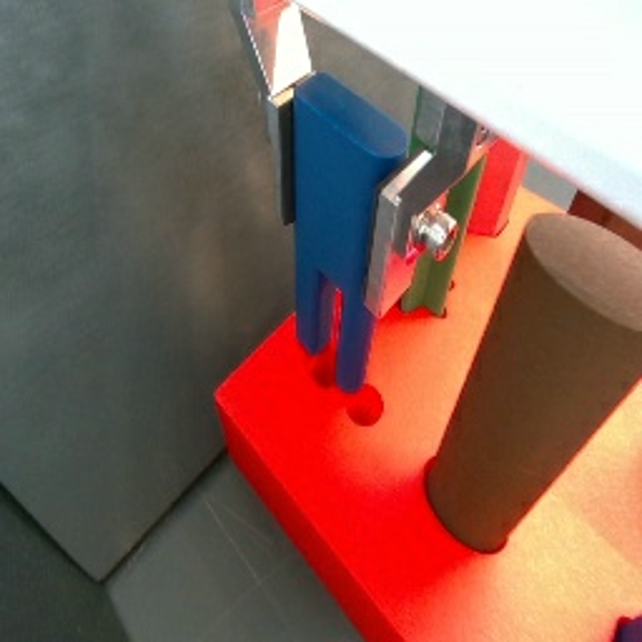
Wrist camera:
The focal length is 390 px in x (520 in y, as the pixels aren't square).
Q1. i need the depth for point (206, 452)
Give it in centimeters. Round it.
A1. 22 centimeters

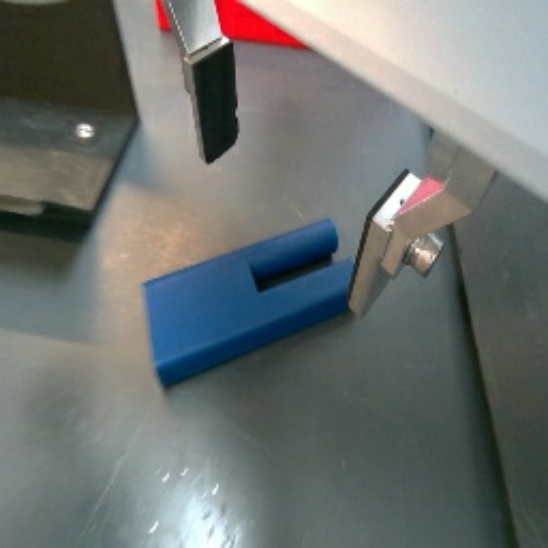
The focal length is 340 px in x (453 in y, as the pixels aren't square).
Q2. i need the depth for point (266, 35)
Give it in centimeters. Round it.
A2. 29 centimeters

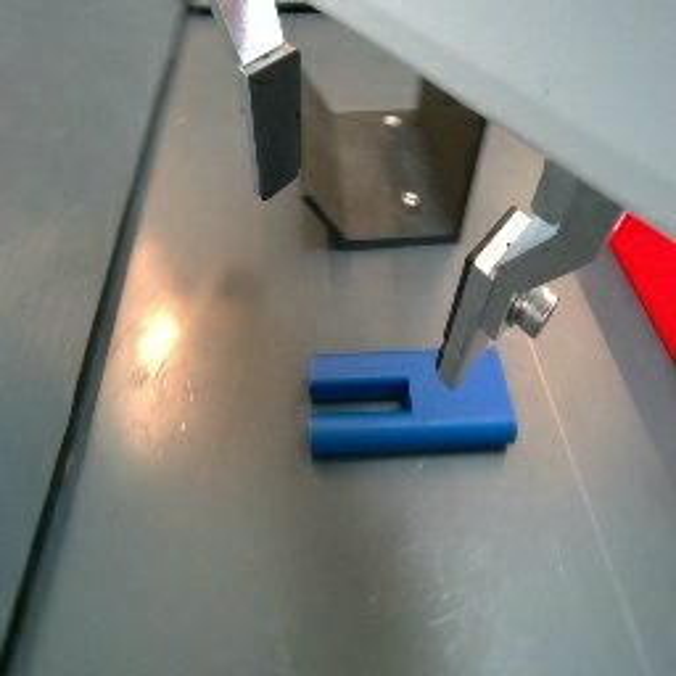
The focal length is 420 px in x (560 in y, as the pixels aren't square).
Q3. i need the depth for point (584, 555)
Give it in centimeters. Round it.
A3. 18 centimeters

